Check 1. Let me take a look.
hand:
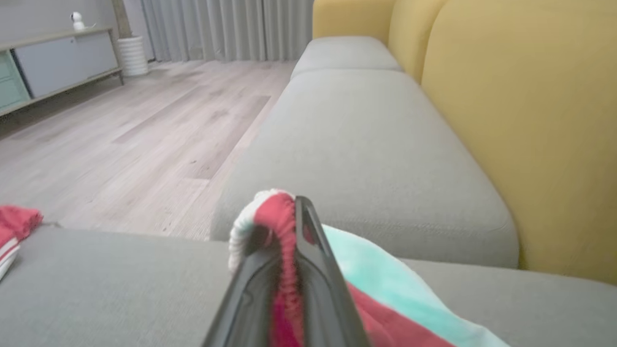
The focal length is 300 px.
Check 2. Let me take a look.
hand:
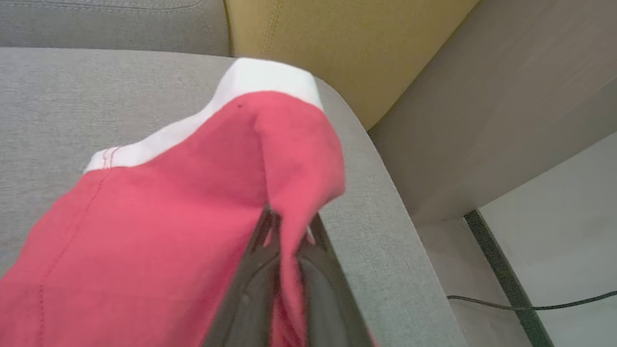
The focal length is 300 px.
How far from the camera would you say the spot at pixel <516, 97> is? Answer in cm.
41.6 centimetres
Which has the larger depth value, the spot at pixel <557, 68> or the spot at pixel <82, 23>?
The spot at pixel <557, 68>
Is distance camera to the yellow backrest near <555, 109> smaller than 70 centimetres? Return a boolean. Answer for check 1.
True
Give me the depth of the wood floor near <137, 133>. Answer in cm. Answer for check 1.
171.3 centimetres
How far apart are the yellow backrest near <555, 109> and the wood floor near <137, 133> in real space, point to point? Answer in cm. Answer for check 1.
185.5 centimetres
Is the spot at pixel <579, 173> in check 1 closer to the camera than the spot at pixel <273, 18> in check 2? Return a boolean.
False
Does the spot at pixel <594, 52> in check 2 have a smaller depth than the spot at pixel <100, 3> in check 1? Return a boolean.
True
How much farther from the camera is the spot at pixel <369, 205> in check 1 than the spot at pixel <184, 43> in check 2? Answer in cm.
15.6 centimetres
